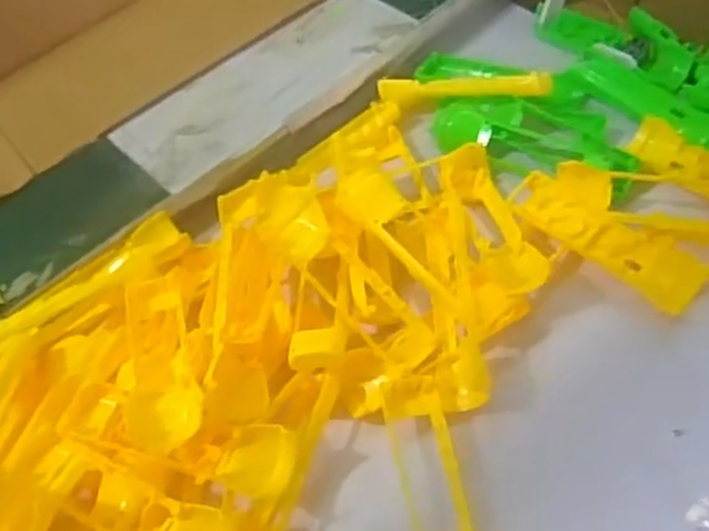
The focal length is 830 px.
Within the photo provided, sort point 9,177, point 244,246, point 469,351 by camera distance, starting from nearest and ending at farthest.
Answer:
1. point 469,351
2. point 244,246
3. point 9,177

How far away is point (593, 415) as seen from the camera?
58.7 cm

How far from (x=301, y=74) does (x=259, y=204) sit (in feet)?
0.577

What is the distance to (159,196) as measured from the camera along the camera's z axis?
0.746 m

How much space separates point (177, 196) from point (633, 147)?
411mm

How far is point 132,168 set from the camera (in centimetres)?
76.3

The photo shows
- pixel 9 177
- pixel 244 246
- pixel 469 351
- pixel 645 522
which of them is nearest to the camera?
pixel 645 522

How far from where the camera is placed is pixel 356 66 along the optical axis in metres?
0.791

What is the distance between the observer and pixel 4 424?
25.18 inches

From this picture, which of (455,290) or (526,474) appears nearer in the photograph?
(526,474)

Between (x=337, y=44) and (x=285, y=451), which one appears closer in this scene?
(x=285, y=451)

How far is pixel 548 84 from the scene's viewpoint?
0.734 metres

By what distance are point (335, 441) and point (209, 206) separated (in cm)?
25.4

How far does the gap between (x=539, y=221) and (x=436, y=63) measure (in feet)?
0.852

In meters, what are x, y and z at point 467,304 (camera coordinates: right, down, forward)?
(0.086, 0.030, 0.625)

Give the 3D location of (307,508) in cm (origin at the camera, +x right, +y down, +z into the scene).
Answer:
(-3.4, 17.6, 60.4)

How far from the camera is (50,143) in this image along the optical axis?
31.91 inches

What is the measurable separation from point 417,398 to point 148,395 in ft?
0.624

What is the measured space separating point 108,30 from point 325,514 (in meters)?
0.579

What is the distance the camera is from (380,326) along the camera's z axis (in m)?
0.678

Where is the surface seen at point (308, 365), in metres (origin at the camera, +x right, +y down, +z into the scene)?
(-0.034, 0.075, 0.628)

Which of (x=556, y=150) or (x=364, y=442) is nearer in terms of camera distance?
(x=364, y=442)

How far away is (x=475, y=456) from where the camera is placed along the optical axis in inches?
23.10
